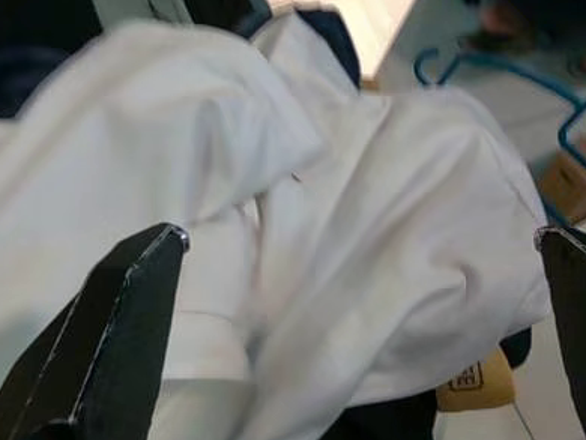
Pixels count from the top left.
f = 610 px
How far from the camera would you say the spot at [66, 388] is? 74mm.
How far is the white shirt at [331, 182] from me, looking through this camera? 247mm.
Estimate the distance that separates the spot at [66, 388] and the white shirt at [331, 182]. 181mm.
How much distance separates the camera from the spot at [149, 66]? 223mm.
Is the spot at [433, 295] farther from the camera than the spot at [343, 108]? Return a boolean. False
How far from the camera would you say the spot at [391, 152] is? 254mm.
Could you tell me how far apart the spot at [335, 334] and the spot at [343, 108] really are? 104mm.
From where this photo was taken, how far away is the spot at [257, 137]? 226mm.
